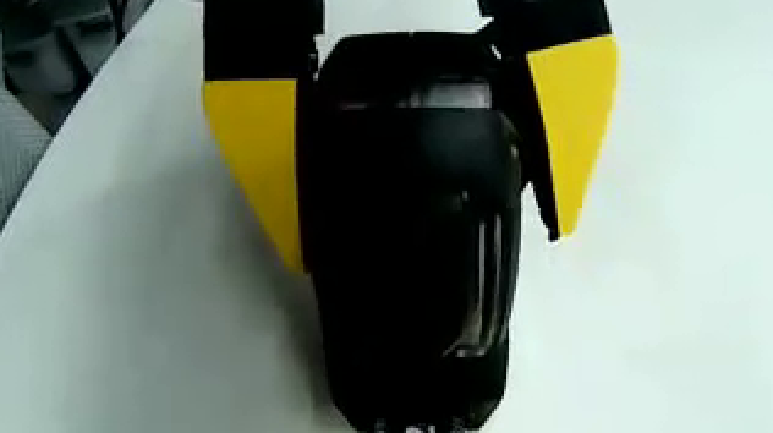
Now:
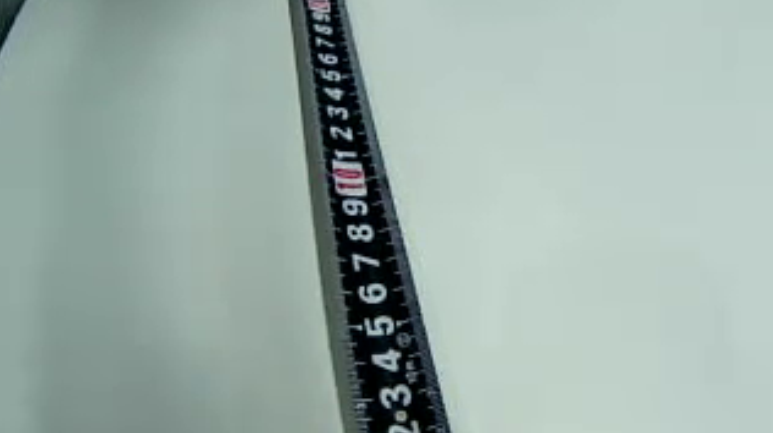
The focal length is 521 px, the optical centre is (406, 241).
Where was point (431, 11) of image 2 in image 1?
out of view
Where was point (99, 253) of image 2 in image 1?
out of view
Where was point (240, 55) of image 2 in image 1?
out of view
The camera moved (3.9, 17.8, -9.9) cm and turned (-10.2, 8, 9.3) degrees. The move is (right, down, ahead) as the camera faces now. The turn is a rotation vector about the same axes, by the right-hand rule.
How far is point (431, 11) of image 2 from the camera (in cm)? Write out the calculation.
In image 1: out of view, so can't triangulate
Depth ≈ 21.9 cm
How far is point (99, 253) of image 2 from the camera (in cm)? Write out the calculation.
In image 1: out of view, so can't triangulate
Depth ≈ 16.1 cm
